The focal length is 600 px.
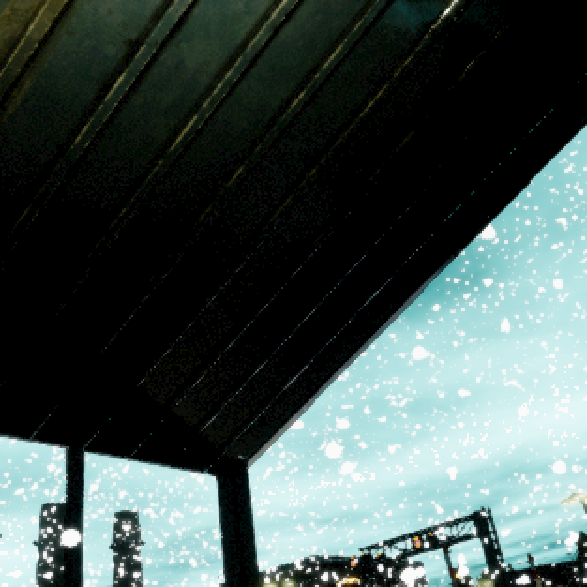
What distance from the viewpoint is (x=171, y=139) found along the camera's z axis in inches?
170

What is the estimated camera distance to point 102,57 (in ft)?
12.8

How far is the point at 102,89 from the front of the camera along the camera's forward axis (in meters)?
3.98

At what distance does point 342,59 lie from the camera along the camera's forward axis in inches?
175

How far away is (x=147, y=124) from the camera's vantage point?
13.8ft

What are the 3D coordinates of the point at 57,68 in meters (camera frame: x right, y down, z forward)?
(-1.24, -1.16, 3.84)

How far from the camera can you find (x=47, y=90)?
389 cm

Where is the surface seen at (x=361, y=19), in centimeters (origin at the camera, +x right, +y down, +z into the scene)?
(51, -173, 433)

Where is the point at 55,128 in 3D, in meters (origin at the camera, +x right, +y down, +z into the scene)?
(-1.33, -0.89, 4.01)

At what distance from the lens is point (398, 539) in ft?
97.0

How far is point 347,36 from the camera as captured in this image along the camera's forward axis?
4361 millimetres

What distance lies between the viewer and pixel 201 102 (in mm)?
4245
